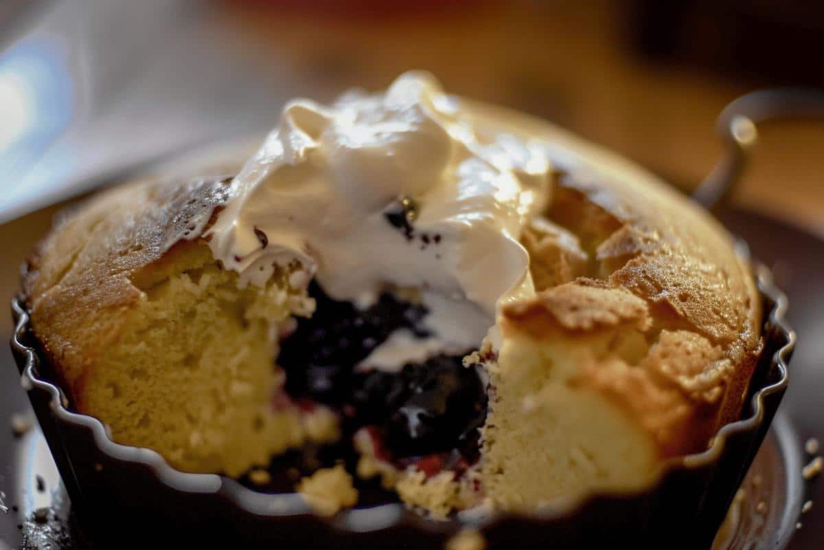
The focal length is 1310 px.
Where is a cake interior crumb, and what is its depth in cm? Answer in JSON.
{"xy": [329, 490], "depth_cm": 18.8}
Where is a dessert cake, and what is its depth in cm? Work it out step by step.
Position in the image: (404, 310)
Opposite edges: (29, 295), (755, 325)
Span in pixels = √((755 − 29)² + (325 − 295)²) = 727 px
Physical span ≈ 10.1 cm
Distance = focal length × physical span ÷ span in pixels = 1310 × 10.1 ÷ 727 = 18.2 cm
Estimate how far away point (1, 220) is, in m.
0.218
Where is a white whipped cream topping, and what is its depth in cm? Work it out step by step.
Position in the image: (365, 184)
Opposite edges: (231, 184), (520, 228)
Span in pixels = √((520 − 231)² + (228 − 184)²) = 292 px
Physical span ≈ 4.1 cm
Distance = focal length × physical span ÷ span in pixels = 1310 × 4.1 ÷ 292 = 18.4 cm
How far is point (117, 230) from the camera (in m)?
0.185
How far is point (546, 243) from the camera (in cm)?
18.2
